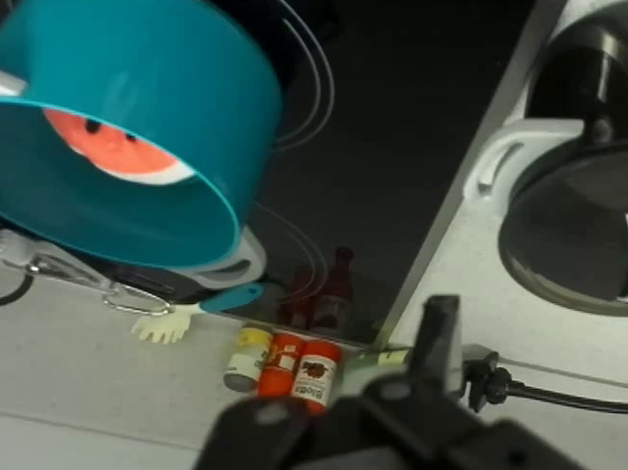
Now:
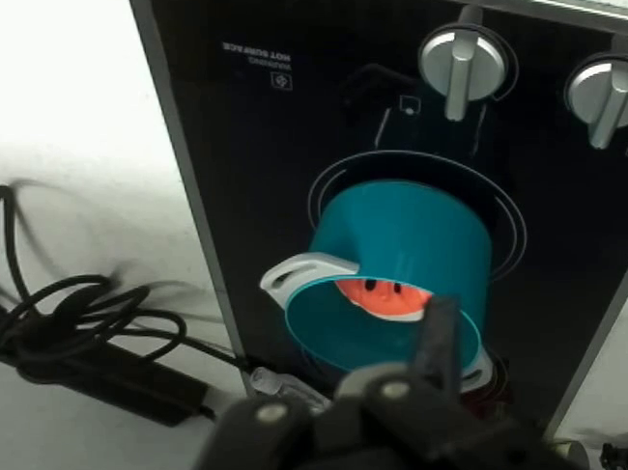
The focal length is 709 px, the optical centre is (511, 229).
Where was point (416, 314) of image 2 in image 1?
[159, 177]
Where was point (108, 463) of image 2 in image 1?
out of view
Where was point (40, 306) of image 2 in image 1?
out of view
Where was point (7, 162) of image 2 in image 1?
out of view
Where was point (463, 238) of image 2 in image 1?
[224, 71]
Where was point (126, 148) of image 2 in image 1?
out of view
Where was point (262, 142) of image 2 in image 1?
out of view
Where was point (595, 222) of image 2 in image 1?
[428, 76]
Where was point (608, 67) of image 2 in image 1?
out of view
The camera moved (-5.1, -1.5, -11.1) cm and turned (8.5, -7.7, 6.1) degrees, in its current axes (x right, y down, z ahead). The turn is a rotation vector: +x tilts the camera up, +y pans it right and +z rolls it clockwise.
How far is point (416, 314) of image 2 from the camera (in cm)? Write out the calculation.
In image 1: (159, 177)
Lens distortion: small
Without the rotation = (159, 177) rotated by (-8.5, 7.7, -6.1) degrees = (272, 313)
Parallax in x = 272 − 416 = -144 px
Pixels from centre = 272 − 511 = -239 px
Depth = (focal length × move right − pixels from centre × move ahead) ÷ parallax = (709 × (-5.1) − (-239) × (-11.1)) ÷ (-144) = (-3615.9 − 2652.9) ÷ (-144) = -6268.8 ÷ (-144) = 43.5 cm
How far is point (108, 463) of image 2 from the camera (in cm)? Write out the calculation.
In image 1: out of view, so can't triangulate
Estimated depth ≈ 70.2 cm
